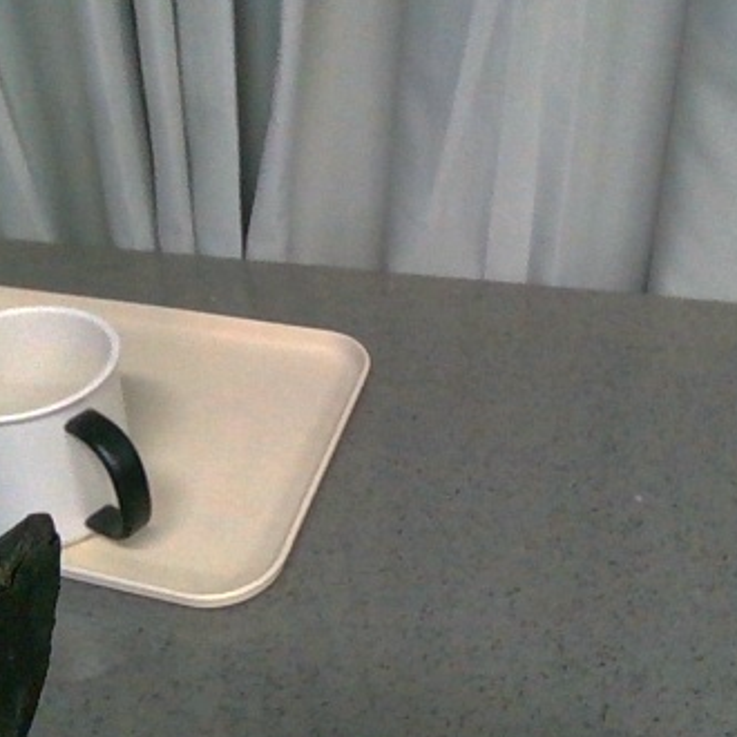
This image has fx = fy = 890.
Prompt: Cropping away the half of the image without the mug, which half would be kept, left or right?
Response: left

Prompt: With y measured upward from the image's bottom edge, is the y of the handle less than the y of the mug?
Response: yes

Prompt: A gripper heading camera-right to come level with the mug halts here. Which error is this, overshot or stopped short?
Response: overshot

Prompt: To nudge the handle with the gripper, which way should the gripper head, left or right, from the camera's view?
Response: left

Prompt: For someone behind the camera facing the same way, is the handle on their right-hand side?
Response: no

